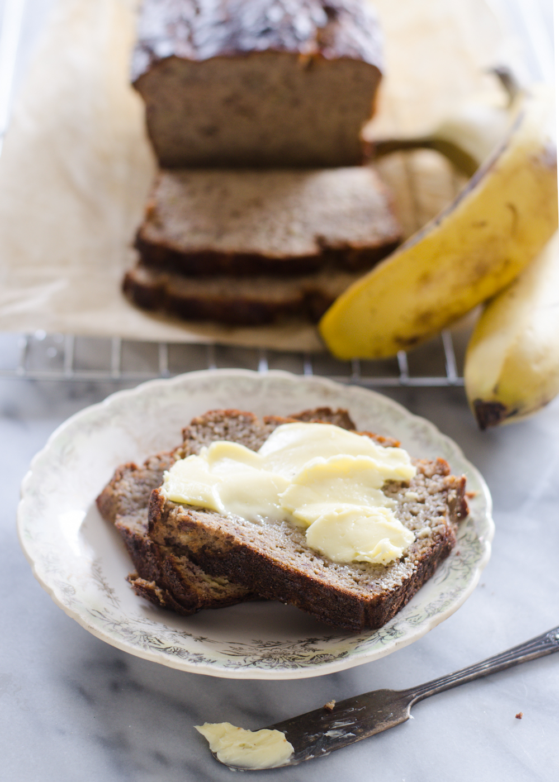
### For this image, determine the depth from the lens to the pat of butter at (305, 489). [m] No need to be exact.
0.36 meters

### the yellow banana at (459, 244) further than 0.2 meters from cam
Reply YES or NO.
YES

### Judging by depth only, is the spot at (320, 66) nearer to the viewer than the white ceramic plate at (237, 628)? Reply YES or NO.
NO

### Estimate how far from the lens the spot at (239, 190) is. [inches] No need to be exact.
22 inches

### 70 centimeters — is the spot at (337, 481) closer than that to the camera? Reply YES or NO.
YES

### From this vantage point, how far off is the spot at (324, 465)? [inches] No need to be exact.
14 inches

